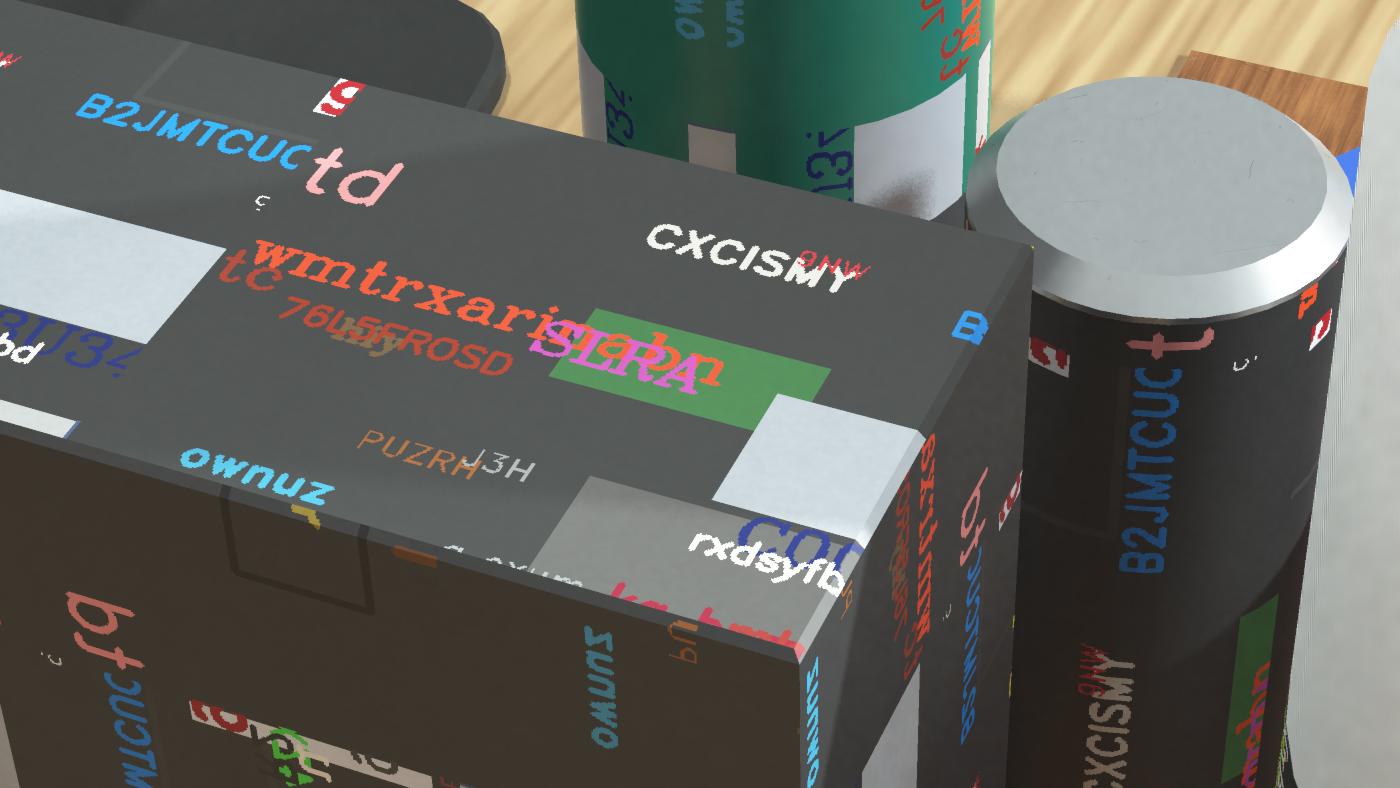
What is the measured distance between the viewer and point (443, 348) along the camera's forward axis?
29.5 cm

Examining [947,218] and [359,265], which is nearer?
[359,265]

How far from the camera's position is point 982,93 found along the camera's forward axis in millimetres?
603

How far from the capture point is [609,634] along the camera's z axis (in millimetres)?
273

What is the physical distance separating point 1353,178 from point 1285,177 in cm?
17.9

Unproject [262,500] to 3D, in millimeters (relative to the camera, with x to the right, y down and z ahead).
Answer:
(-37, 9, 281)

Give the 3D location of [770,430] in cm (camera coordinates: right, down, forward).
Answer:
(0.6, 0.3, 28.6)

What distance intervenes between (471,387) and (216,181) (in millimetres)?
40

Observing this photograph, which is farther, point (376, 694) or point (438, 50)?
point (438, 50)

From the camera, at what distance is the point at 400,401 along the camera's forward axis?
290 mm

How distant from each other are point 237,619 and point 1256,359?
0.636 feet

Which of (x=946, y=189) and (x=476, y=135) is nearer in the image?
(x=476, y=135)

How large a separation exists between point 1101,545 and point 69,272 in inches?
7.92

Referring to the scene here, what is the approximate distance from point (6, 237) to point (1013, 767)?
237mm

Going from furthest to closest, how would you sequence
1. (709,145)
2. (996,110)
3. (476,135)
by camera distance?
1. (996,110)
2. (709,145)
3. (476,135)

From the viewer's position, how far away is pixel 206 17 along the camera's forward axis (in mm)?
711

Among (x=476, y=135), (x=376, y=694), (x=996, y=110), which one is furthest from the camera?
(x=996, y=110)

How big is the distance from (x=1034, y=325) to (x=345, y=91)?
14.9 cm

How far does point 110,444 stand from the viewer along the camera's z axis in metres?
0.287

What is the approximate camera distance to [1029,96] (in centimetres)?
69.9

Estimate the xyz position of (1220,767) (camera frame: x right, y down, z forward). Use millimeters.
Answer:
(78, 56, 500)

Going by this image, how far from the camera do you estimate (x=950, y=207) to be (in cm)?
60.7

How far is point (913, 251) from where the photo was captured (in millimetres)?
304
